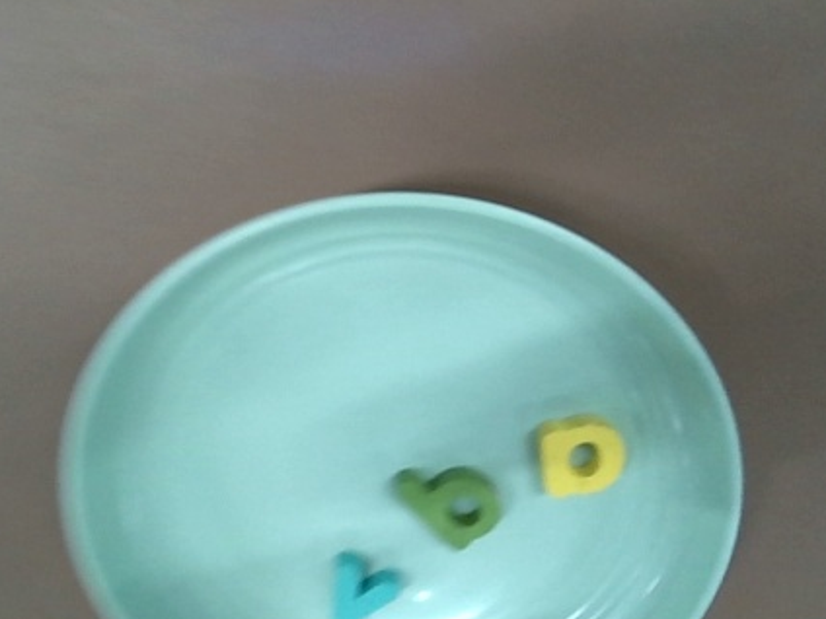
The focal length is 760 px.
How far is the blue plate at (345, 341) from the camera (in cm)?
21.9
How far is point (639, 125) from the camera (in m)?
0.198
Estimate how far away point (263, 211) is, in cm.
21.2
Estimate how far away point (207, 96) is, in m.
0.199
